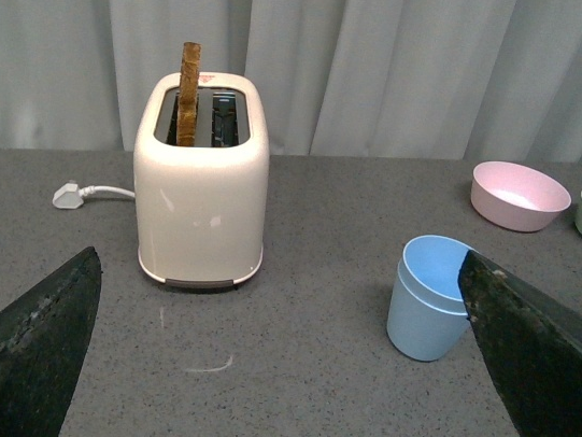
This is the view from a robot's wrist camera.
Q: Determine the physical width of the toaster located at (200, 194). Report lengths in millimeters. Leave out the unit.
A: 121
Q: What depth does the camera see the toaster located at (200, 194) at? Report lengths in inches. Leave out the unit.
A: 15.0
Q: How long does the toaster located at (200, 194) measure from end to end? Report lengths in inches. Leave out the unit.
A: 9.9
